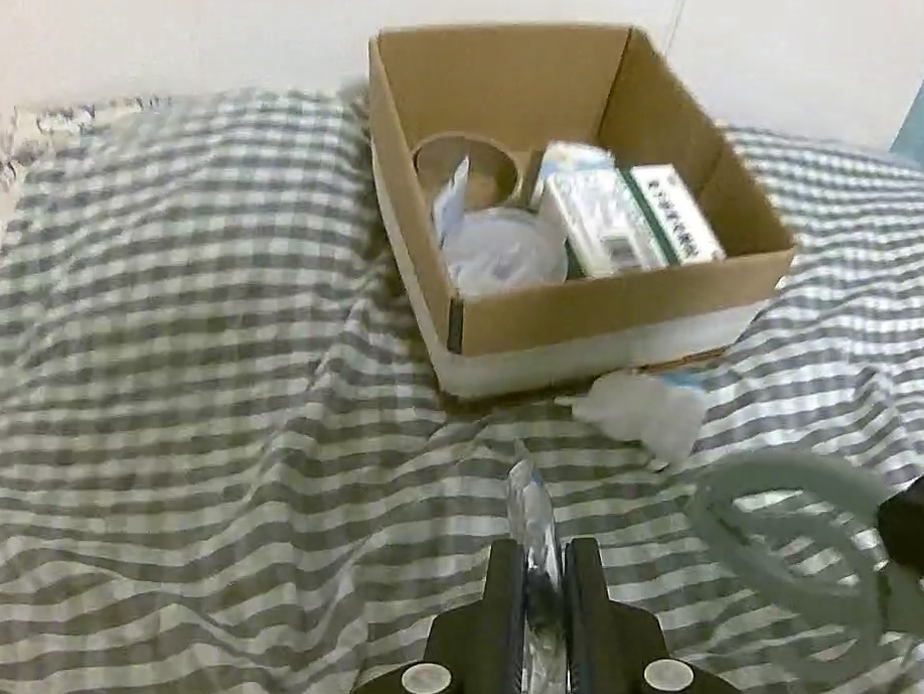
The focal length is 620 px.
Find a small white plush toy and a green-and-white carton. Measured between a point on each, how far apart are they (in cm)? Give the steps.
Small white plush toy: at (646, 405), depth ~ 31.0 cm
Green-and-white carton: at (641, 215), depth ~ 29.9 cm
Difference across the image ~ 9.5 cm
Depth difference = 31.0 - 29.9 = 1.1 cm
Distance = sqrt(difference across the image**2 + depth difference**2) = sqrt(9.5**2 + 1.1**2) = 9.6 cm
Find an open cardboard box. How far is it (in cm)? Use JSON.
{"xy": [610, 307], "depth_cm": 27.8}
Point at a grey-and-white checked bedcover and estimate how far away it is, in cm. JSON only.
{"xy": [158, 416], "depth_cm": 27.2}
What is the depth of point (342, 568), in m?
0.238
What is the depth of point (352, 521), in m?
0.262
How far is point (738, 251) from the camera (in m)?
0.335
